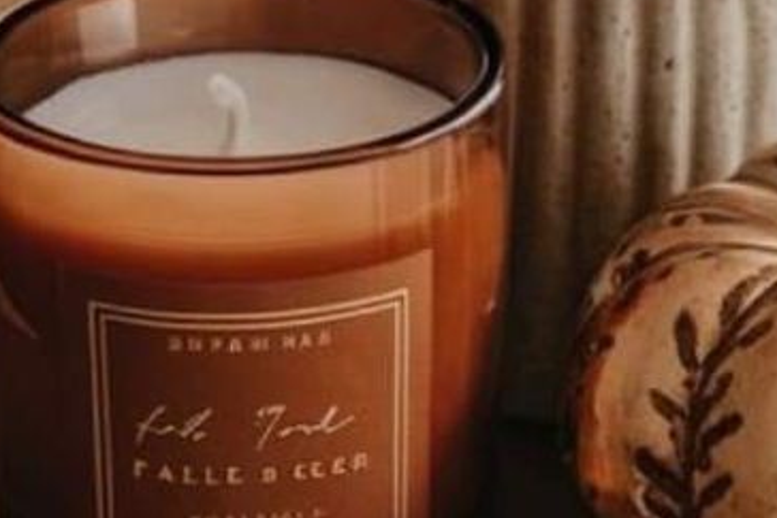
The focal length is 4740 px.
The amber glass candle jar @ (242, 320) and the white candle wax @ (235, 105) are 1.9 in apart.
